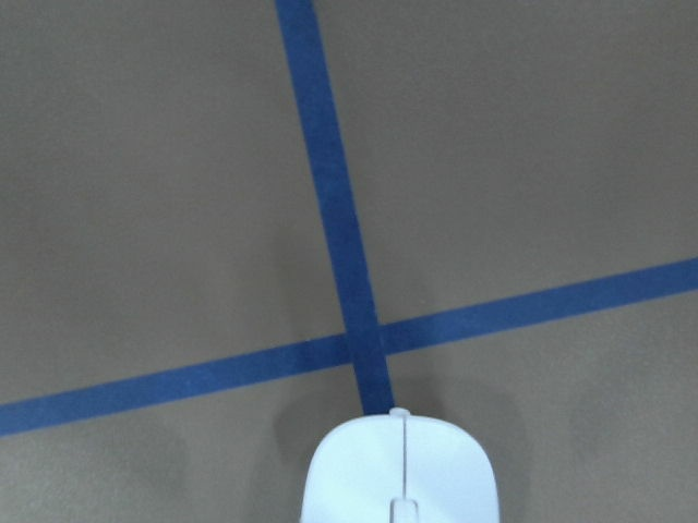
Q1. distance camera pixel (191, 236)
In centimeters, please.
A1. 15.0 cm

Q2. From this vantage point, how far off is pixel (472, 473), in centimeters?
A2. 14.0 cm

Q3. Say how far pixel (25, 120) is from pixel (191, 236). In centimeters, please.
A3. 5.8 cm

